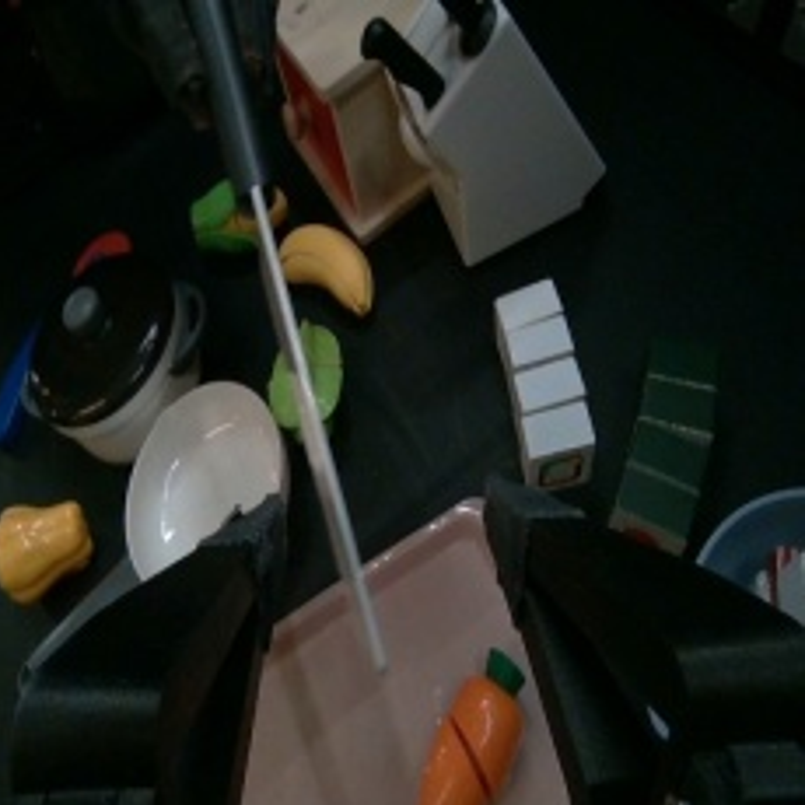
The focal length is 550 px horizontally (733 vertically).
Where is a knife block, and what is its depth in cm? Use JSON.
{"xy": [505, 155], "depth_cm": 35.1}
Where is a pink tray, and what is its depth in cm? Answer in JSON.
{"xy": [341, 747], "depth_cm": 30.5}
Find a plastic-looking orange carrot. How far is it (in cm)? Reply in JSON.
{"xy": [474, 750], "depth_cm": 25.7}
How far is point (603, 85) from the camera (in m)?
0.447
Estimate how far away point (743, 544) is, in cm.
26.0
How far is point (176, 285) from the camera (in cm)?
40.3
